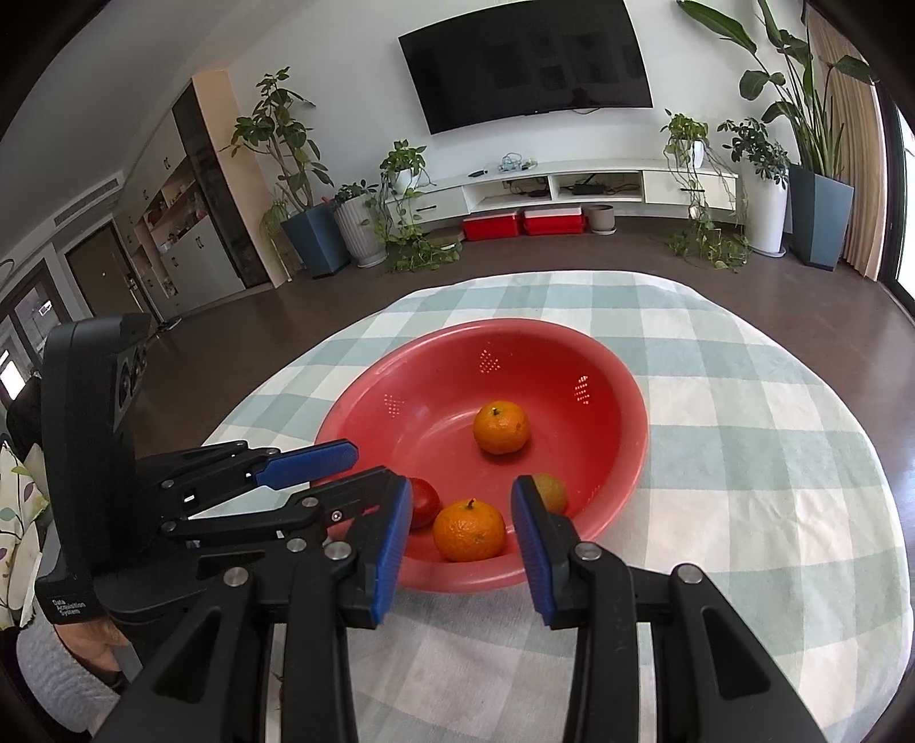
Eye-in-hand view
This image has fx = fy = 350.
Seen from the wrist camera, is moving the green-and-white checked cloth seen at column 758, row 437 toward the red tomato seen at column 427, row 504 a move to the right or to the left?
left

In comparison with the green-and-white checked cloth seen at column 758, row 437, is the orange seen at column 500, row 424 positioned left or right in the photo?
left

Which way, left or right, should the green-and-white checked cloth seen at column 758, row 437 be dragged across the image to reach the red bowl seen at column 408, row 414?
left

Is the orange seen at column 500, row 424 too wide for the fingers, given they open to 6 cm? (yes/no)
no

